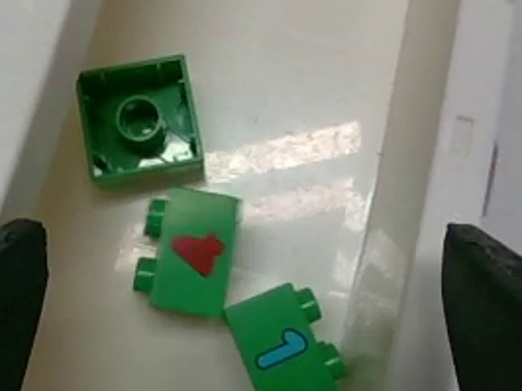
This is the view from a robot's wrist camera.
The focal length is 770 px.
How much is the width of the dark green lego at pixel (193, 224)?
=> 2.0 centimetres
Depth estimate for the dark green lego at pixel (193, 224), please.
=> 20.8 centimetres
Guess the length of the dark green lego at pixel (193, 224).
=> 3.2 centimetres
